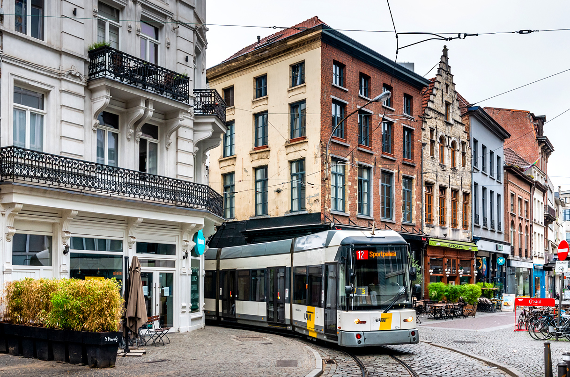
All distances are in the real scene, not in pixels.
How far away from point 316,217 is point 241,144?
267 inches

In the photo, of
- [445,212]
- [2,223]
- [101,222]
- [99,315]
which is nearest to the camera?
[99,315]

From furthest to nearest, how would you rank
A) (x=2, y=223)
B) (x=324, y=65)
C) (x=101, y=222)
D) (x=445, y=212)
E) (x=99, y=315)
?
1. (x=445, y=212)
2. (x=324, y=65)
3. (x=101, y=222)
4. (x=2, y=223)
5. (x=99, y=315)

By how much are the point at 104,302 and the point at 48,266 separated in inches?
189

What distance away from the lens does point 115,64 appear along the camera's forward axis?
17627 millimetres

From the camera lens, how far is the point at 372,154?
1248 inches

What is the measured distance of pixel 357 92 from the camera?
102 ft

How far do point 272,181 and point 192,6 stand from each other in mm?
11352

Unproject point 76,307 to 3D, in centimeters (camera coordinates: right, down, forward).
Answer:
(-421, 240, 1243)

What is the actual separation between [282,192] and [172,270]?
423 inches

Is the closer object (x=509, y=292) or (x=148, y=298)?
(x=148, y=298)

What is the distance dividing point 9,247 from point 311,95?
17.0m

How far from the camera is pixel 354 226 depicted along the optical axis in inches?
1176

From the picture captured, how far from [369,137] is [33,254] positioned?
64.6 feet

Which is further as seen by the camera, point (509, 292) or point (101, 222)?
point (509, 292)

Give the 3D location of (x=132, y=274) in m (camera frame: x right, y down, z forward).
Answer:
(-3.72, 2.11, 14.99)

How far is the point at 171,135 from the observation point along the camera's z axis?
2051 cm

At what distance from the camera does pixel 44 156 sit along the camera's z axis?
15.7 meters

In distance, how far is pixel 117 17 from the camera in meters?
19.2

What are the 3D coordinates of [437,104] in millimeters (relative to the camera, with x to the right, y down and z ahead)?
(9328, -5165, 37512)

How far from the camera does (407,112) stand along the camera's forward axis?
116ft

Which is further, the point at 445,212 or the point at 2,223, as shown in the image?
the point at 445,212

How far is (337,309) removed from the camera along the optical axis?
49.3 ft
